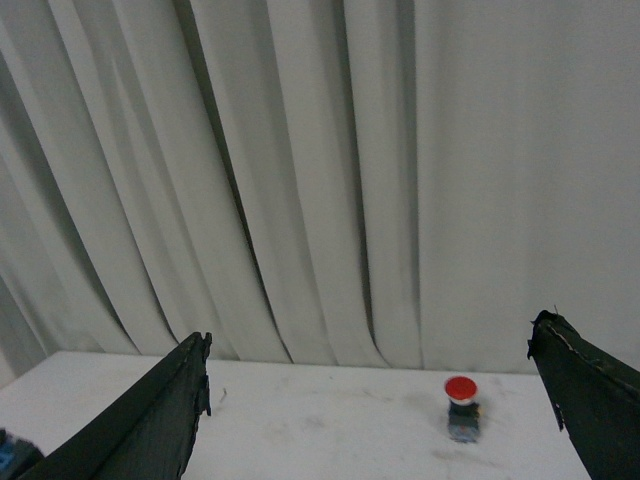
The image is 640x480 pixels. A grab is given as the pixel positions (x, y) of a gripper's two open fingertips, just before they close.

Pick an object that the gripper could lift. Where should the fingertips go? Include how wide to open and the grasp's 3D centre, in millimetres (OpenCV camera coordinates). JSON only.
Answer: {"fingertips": [[437, 403], [486, 405]], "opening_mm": 58, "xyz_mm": [174, 199, 492]}

